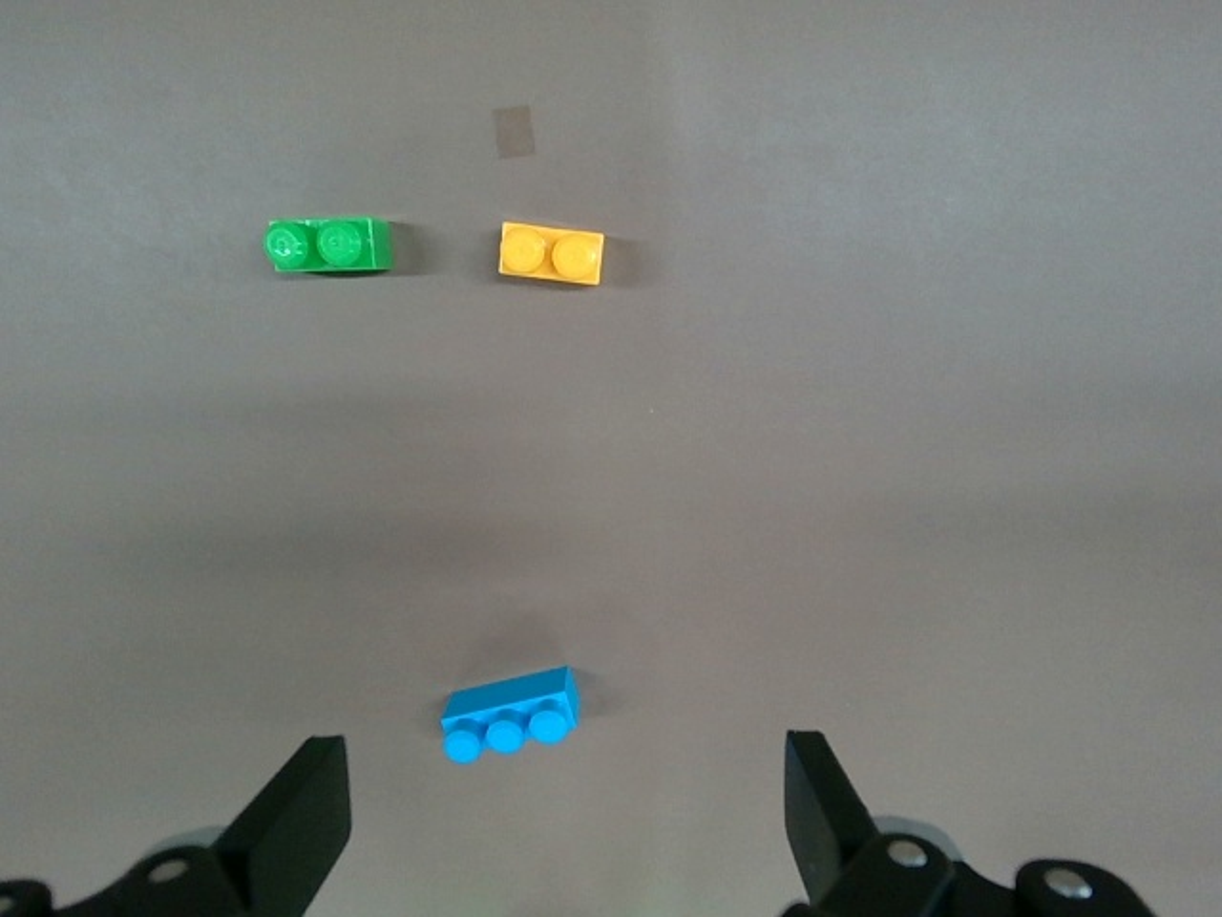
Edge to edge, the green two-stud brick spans 32 millimetres.
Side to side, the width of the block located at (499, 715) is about 54 millimetres.
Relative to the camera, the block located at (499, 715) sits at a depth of 540 millimetres.
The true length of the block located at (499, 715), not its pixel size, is 100 millimetres.
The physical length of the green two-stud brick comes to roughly 74 millimetres.
